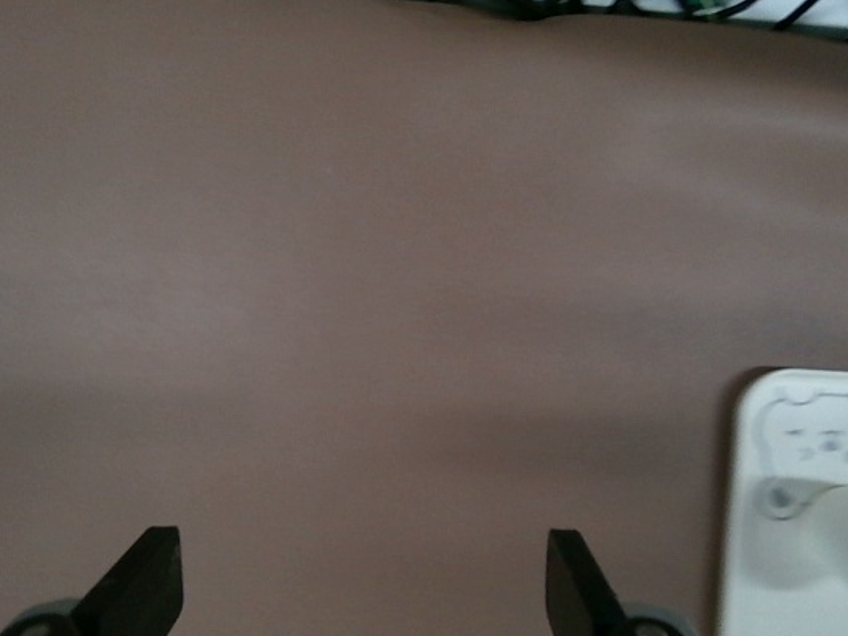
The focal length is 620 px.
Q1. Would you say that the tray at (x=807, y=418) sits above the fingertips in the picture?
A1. yes

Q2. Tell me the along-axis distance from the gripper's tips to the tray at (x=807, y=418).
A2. about 24.6 cm

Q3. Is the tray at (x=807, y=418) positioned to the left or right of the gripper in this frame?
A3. right

